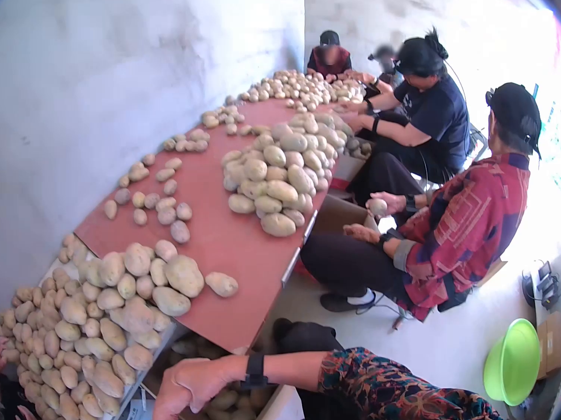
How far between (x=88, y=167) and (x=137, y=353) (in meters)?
0.78

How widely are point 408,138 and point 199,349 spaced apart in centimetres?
118.1

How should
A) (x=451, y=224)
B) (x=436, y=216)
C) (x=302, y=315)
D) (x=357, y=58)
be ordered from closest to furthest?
(x=451, y=224) → (x=436, y=216) → (x=302, y=315) → (x=357, y=58)

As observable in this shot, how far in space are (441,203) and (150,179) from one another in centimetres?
98.1

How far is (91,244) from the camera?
55.5 centimetres

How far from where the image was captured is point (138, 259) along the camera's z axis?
0.45 metres

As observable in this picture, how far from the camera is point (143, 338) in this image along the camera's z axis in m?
0.37

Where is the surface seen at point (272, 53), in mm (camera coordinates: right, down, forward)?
(-48, -1275, 1531)

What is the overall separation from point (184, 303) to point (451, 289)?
2.375 ft

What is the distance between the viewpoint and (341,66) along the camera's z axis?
5.563ft

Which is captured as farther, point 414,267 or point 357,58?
point 357,58

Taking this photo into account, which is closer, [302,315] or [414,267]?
[414,267]

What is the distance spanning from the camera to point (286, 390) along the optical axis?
0.45m

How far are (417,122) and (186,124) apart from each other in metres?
1.09

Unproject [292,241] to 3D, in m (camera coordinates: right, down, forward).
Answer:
(0.032, 0.082, 0.599)

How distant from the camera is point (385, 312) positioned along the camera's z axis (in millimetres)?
819

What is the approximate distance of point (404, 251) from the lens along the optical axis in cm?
53.2

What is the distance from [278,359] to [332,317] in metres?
0.59

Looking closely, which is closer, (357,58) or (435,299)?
(435,299)

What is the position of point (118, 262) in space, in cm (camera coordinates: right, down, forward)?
(-38.4, 12.3, 43.1)

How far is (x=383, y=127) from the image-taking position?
2.975 feet

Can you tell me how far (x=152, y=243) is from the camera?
1.886ft

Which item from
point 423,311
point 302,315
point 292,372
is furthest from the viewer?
point 302,315
